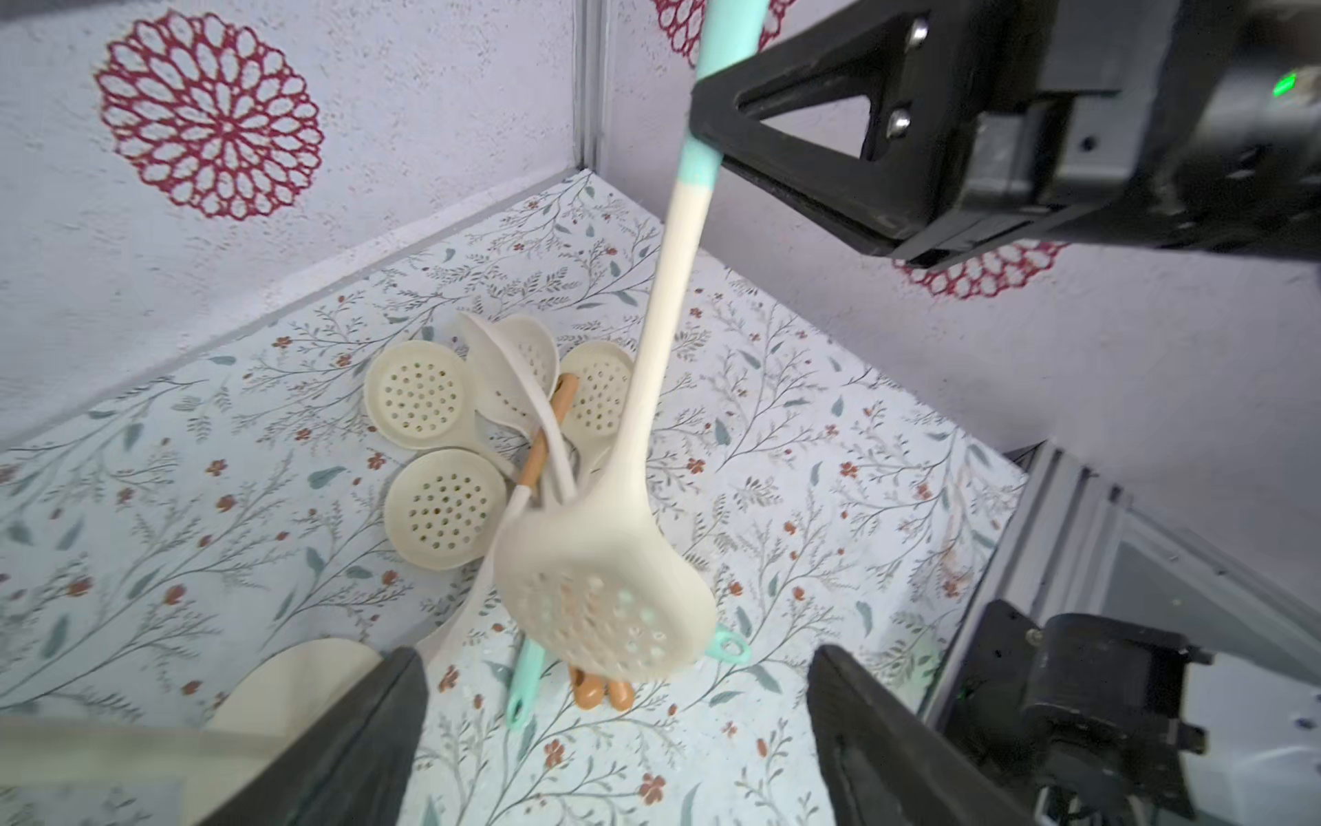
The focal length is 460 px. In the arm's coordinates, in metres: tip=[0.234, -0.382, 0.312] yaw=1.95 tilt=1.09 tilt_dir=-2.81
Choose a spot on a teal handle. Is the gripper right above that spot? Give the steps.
Teal handle: pixel (525, 683)
Where the gripper would land: (595, 737)
Offset right in the image ≈ -0.056 m
Offset up in the image ≈ 0.032 m
Image right, in the arm's axes = (cos(yaw), sin(yaw)) = (cos(1.95), sin(1.95)) = (-0.370, 0.929)
Image up, in the arm's axes = (-sin(yaw), cos(yaw)) = (-0.929, -0.370)
Move = offset right × image right + offset up × image up = -0.056 × (-0.370, 0.929) + 0.032 × (-0.929, -0.370) = (-0.009, -0.064) m
New position = tip + move = (0.234, -0.382) + (-0.009, -0.064) = (0.225, -0.446) m
Distance to move = √((-0.009)² + (-0.064)²) = 0.065 m
Lined up (within 0.02 m)? 0.065 ≥ 0.02, so no
